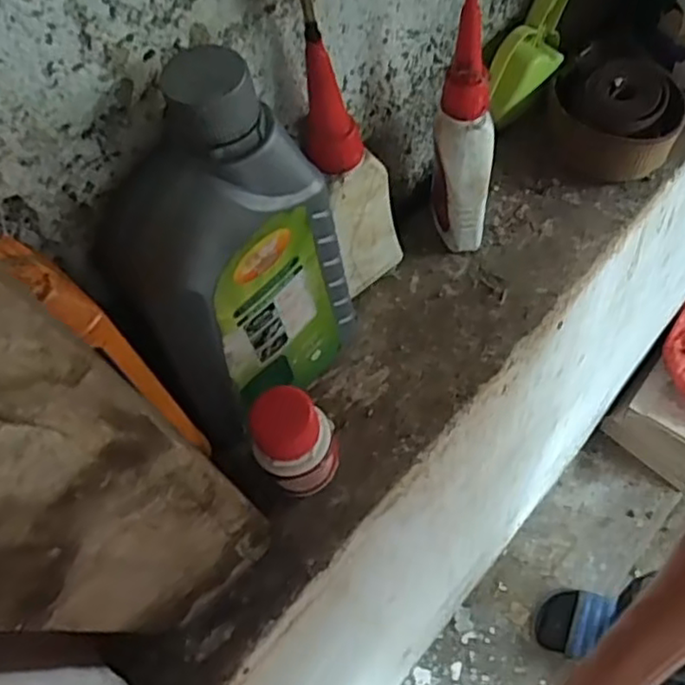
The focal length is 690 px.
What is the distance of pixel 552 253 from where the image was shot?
0.462 m

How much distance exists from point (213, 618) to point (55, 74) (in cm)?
27.0

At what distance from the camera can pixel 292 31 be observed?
32.3 cm

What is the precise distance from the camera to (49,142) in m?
0.274

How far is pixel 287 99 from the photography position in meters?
0.350

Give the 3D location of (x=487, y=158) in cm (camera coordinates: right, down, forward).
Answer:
(8.7, -11.0, 39.9)

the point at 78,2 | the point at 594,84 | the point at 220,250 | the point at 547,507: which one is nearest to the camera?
the point at 78,2

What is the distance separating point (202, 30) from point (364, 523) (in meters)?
0.263

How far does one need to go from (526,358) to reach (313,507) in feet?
0.550

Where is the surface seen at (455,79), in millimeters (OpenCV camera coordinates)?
(61, -143, 362)

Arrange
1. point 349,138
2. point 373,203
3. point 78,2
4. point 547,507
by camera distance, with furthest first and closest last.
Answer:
point 547,507 → point 373,203 → point 349,138 → point 78,2

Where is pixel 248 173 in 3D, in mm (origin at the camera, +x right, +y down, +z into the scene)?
(-38, -69, 286)

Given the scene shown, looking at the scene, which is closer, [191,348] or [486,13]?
[191,348]

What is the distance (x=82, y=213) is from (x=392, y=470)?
0.696 ft

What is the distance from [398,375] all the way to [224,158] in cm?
19.6

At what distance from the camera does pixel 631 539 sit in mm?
1246

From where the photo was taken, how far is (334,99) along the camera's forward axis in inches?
13.43

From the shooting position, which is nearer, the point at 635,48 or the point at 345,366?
the point at 345,366

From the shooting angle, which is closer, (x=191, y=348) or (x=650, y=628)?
(x=191, y=348)

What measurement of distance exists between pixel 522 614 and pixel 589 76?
0.989 metres

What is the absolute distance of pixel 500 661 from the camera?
116.9 centimetres

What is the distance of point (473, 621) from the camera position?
119.4 centimetres

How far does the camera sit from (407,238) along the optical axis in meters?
0.481
